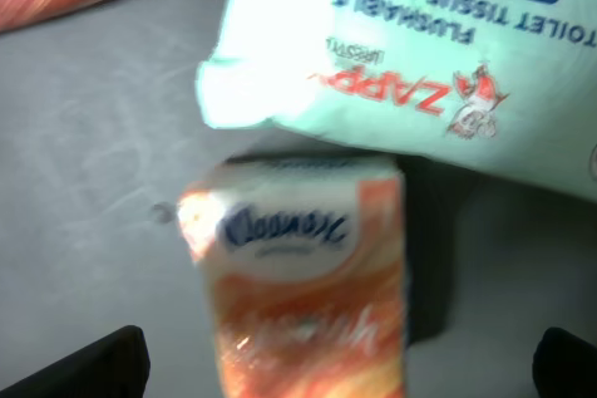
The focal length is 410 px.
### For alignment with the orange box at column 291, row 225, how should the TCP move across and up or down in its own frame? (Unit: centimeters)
left by 1.0 and up by 2.6

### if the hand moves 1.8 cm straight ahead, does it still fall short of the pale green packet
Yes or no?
Yes

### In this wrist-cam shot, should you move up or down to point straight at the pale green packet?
up

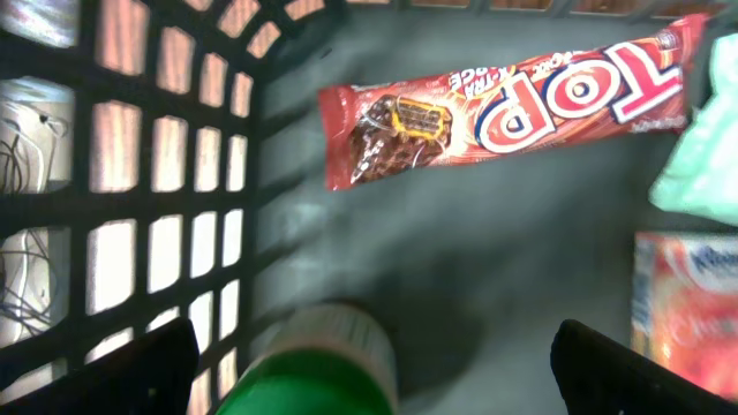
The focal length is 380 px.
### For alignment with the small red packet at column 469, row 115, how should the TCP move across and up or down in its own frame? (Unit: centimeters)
right by 4.8 and up by 3.3

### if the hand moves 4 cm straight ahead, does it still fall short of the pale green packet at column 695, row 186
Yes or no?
Yes

